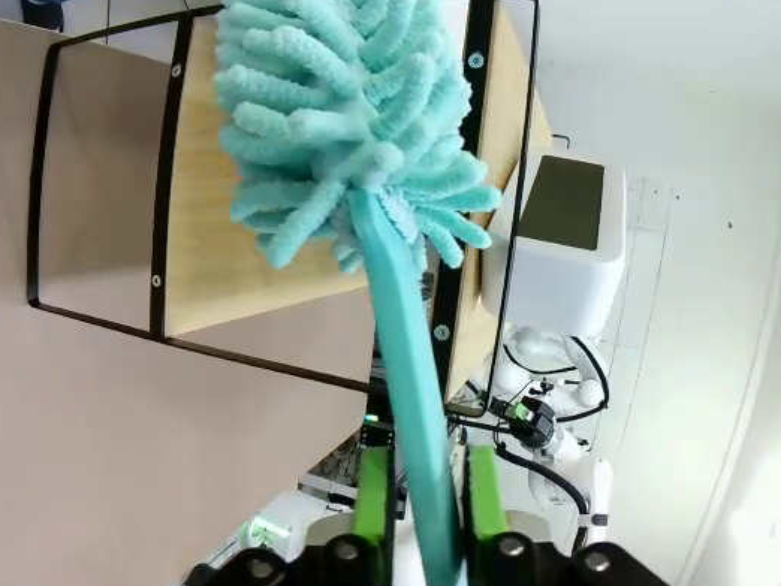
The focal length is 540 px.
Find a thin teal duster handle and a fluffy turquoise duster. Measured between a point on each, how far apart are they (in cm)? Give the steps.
Thin teal duster handle: pixel (403, 334), depth ≈ 12.6 cm
Fluffy turquoise duster: pixel (343, 88), depth ≈ 11.1 cm
Gap in the image plane ≈ 5.5 cm
Depth gap = 12.6 - 11.1 = 1.5 cm
Straight-line distance = √(gap in the image plane² + depth gap²) = √(5.5² + 1.5²) = 5.7 cm
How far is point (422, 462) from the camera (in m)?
0.126
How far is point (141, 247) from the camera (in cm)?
48.3
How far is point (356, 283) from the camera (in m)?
0.583
